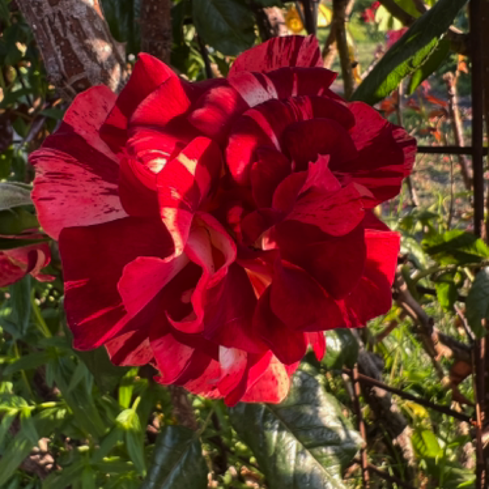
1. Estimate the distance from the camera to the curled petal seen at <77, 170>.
Approximately 204 millimetres.
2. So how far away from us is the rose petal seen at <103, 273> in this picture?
Approximately 198 millimetres.
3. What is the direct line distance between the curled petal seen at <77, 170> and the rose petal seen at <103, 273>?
Approximately 27 millimetres.
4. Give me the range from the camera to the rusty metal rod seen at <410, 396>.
Approximately 338 millimetres.
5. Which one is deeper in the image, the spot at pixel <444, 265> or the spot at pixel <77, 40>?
The spot at pixel <444, 265>.
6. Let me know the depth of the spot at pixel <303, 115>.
Approximately 200 millimetres.
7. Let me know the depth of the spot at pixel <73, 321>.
Approximately 197 millimetres.
